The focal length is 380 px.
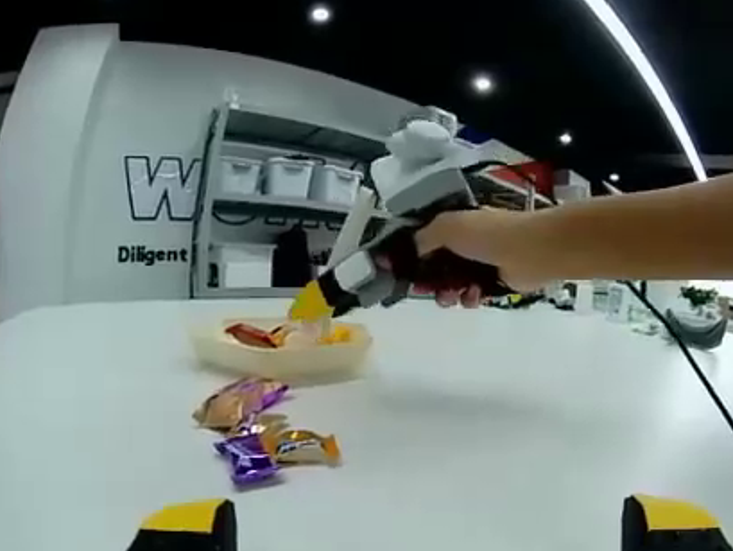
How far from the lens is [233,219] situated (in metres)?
2.71

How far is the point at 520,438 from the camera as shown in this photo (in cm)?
22.9

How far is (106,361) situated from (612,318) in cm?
143.9

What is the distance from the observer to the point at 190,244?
2.60 metres

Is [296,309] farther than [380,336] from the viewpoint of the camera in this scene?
No

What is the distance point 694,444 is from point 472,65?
3.87m

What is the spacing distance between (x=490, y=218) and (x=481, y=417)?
0.504 ft

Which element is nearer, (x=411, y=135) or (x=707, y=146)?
(x=411, y=135)

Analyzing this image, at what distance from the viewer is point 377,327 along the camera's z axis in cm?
71.9

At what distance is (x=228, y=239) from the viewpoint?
269.4cm

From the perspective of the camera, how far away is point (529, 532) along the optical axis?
12.7cm

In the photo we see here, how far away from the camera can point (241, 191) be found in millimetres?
2370

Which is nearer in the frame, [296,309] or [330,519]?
[330,519]

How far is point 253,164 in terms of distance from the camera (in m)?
2.41

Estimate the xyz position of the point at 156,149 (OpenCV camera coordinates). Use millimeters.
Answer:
(-1598, -992, 2443)

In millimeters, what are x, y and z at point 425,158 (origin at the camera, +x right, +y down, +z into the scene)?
(44, -94, 292)

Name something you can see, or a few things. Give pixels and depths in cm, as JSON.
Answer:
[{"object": "white worktop", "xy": [475, 499], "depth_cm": 15.8}]

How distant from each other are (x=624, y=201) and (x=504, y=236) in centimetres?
9.2
